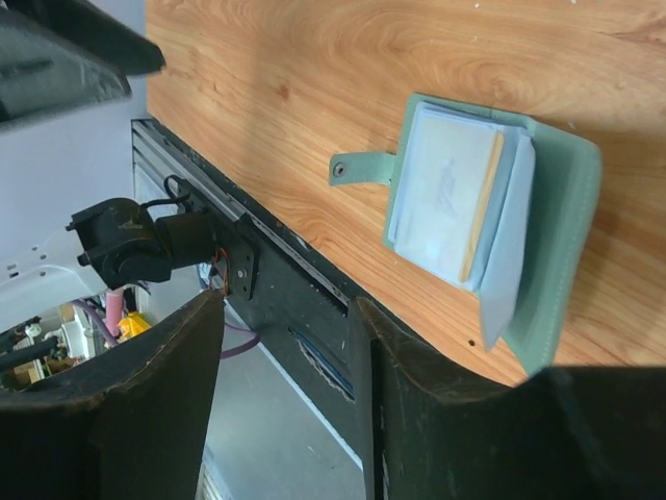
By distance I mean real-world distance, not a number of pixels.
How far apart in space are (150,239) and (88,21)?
0.243 meters

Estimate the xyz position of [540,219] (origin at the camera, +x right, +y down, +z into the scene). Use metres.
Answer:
(0.085, -0.013, 0.189)

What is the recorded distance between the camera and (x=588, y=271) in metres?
0.223

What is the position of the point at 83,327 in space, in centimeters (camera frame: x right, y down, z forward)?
(-77.0, 24.0, 132.3)

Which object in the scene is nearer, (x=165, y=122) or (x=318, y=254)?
(x=318, y=254)

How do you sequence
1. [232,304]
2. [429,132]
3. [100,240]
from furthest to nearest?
[232,304] > [100,240] > [429,132]

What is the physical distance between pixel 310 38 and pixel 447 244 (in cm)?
19.6

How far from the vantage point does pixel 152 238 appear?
1.465 feet

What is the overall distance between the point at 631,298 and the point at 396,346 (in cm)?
16.8

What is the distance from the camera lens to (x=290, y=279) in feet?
1.416

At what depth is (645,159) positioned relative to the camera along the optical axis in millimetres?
197

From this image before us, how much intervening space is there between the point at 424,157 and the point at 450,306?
0.097m

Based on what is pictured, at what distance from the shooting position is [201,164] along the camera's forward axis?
542 mm

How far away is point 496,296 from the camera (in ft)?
0.747

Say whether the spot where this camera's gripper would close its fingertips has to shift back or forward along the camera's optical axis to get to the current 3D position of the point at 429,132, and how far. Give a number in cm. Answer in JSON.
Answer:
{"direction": "forward", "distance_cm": 11.4}

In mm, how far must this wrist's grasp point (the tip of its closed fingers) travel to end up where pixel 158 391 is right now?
69

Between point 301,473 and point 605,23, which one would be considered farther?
point 301,473

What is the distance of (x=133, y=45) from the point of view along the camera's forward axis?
0.242 meters

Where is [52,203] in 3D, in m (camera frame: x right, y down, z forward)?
(-0.451, -0.074, 0.683)

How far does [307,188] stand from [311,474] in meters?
0.305

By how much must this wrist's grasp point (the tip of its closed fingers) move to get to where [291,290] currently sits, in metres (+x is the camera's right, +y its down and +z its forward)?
(-0.024, 0.022, 0.284)

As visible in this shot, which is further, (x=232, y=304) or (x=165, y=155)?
(x=165, y=155)

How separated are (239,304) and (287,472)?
0.203 m

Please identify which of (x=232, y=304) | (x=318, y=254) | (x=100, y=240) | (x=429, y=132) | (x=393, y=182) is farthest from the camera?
(x=232, y=304)

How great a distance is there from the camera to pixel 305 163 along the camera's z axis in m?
0.378

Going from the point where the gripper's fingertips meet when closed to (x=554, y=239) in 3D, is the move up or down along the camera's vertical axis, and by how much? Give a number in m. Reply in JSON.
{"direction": "up", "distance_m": 0.021}

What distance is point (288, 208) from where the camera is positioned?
16.19 inches
